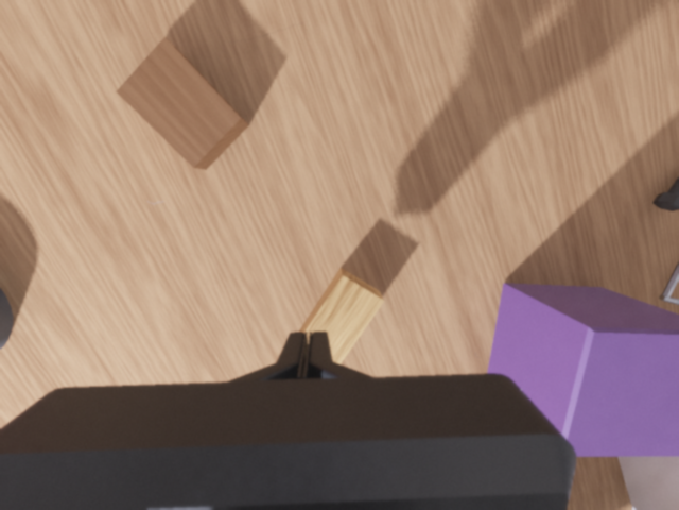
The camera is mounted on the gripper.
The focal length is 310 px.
- What move in the gripper's own frame would carry the fingertips to the block near [344, 312]?
- Move 15 mm right, 7 mm up and 22 mm forward.
- lateral offset of the block near [181, 106] from the gripper fingers?
- Estimate: 48 mm left.
- Is the block near [181, 106] beyond where the jaws end up after a 10 mm advance along their pointing direction? Answer yes or no.
- Yes
- Along the approach direction, how far must the gripper still advance to reach the point at [198, 142]?
- 22 mm or so.
- Which is in closer range of the fingertips, the point at [3, 70] or the block near [593, 366]?
- The block near [593, 366] is nearer.
